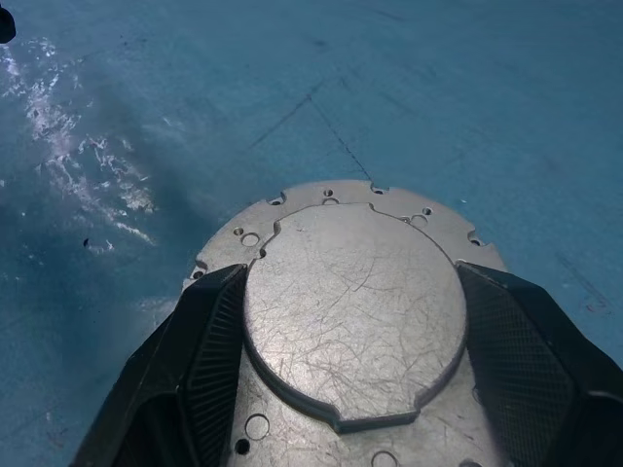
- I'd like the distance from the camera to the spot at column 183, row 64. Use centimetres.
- 22.9cm.
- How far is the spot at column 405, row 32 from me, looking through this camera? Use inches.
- 10.3in.
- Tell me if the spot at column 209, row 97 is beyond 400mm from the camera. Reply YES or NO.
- NO.
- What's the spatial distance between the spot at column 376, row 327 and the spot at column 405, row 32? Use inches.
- 9.5in.
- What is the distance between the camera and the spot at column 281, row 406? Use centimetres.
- 8.5cm.
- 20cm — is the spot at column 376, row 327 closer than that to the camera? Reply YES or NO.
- YES.
